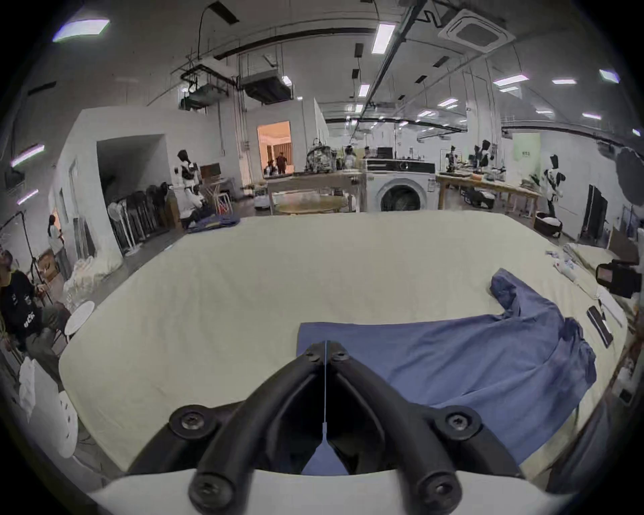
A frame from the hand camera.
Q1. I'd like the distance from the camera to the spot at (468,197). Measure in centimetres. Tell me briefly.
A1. About 332.1cm from the camera.

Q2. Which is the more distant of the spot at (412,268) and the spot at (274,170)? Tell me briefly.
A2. The spot at (274,170) is more distant.

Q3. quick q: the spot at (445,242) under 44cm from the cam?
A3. no

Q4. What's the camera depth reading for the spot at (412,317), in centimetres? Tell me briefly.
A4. Approximately 33.4cm.

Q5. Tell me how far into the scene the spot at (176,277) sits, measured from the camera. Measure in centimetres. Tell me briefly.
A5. 48.8cm from the camera.

